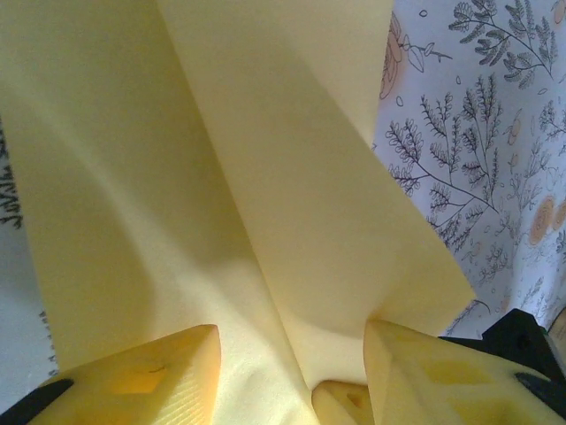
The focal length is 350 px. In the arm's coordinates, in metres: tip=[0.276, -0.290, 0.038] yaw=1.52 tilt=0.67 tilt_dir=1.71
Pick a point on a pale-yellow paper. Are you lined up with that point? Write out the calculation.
Pale-yellow paper: pixel (144, 252)
Spot straight below the gripper: (251, 304)
Offset right in the picture ≈ -0.028 m
Offset up in the picture ≈ 0.027 m
Picture right, in the arm's axes = (cos(yaw), sin(yaw)) = (cos(1.52), sin(1.52)) = (0.051, 0.999)
Picture up, in the arm's axes = (-sin(yaw), cos(yaw)) = (-0.999, 0.051)
Move = offset right × picture right + offset up × picture up = -0.028 × (0.051, 0.999) + 0.027 × (-0.999, 0.051) = (-0.028, -0.027) m
New position = tip + move = (0.276, -0.290) + (-0.028, -0.027) = (0.248, -0.317) m
Length of the move = √((-0.028)² + (-0.027)²) = 0.039 m
Lined up (within 0.02 m)? 0.039 ≥ 0.02, so no
